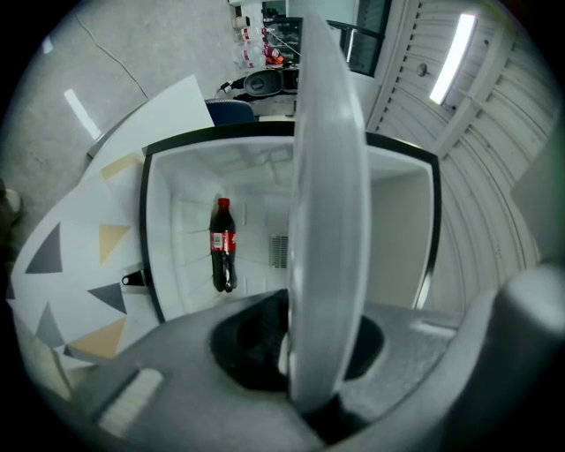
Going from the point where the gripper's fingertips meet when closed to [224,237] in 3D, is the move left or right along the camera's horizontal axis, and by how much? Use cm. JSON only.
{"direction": "left", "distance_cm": 16.0}

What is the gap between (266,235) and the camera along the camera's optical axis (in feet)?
1.248

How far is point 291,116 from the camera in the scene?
7.615 feet

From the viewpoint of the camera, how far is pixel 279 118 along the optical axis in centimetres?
236.0

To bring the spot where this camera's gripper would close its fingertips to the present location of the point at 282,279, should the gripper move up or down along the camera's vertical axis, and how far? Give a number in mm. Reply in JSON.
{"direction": "down", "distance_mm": 115}

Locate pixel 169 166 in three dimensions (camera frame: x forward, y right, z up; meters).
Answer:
(0.168, -0.194, 0.097)

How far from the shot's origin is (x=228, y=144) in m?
0.149

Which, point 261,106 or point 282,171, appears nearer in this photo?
point 282,171

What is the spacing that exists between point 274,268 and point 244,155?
12.45 inches

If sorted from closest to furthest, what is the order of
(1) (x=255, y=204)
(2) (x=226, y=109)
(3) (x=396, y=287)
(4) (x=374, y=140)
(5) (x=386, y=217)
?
1. (4) (x=374, y=140)
2. (3) (x=396, y=287)
3. (5) (x=386, y=217)
4. (1) (x=255, y=204)
5. (2) (x=226, y=109)

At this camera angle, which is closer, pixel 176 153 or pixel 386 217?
pixel 176 153

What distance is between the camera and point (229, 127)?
0.146m

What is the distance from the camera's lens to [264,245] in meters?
0.382

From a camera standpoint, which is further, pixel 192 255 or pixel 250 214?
pixel 250 214

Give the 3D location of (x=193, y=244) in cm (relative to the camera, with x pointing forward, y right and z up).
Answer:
(25.8, -20.3, -4.3)

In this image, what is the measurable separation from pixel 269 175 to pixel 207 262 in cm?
26.2

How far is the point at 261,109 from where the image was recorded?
7.562 feet

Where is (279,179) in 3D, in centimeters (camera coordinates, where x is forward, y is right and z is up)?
(27.4, -1.4, 9.6)

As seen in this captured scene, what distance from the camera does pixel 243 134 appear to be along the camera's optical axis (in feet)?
0.480

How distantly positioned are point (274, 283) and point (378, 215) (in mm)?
338

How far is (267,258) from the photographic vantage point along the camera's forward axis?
15.15 inches

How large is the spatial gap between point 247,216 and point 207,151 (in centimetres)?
22.6

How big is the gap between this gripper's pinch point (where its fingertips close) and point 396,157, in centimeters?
21.6

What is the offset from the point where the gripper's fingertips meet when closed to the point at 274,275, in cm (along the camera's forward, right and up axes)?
(27.9, -4.1, -10.3)

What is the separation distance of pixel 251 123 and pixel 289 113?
304.8cm

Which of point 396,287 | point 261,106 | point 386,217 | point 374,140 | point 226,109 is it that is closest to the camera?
point 374,140

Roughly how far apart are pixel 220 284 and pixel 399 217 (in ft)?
1.451
